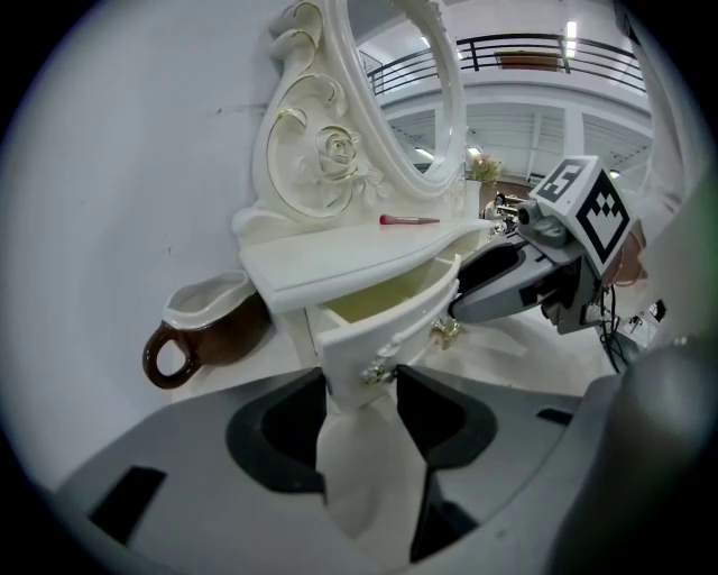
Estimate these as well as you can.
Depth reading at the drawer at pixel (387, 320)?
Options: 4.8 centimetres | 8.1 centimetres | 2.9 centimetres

8.1 centimetres

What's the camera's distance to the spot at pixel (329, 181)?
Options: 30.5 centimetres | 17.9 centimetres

17.9 centimetres

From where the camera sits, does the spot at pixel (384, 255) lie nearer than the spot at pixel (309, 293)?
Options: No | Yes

No

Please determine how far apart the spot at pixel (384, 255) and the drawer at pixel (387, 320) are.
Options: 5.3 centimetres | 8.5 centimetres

5.3 centimetres

